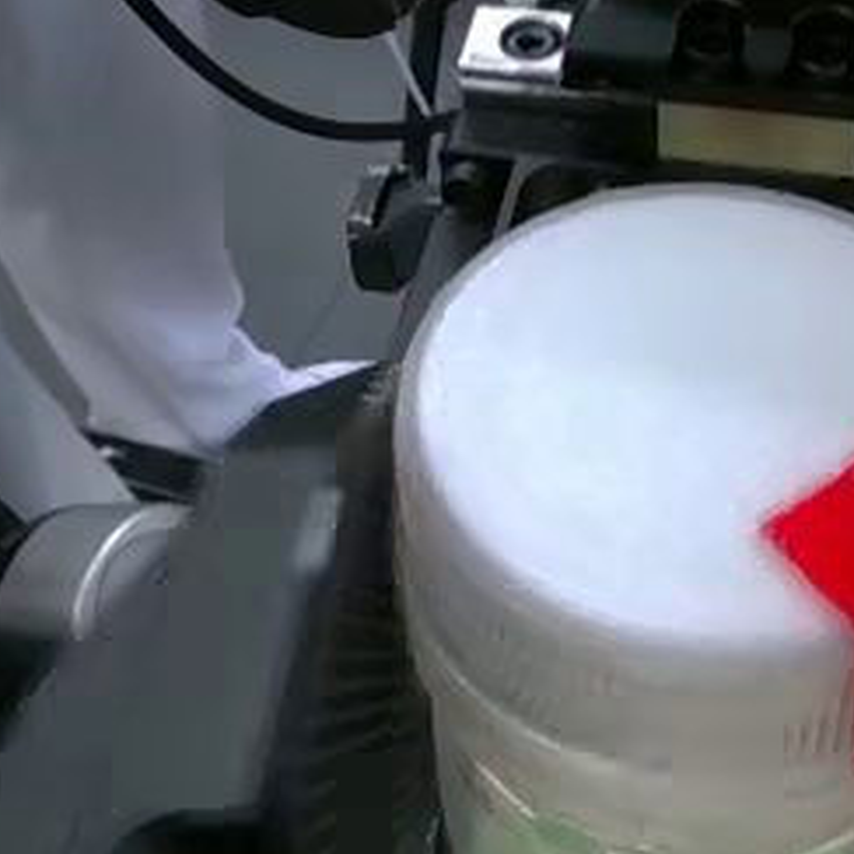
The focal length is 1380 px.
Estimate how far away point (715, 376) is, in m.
0.081
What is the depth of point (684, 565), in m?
0.074
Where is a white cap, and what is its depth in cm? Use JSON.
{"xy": [708, 393], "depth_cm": 8.0}
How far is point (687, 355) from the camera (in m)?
0.081
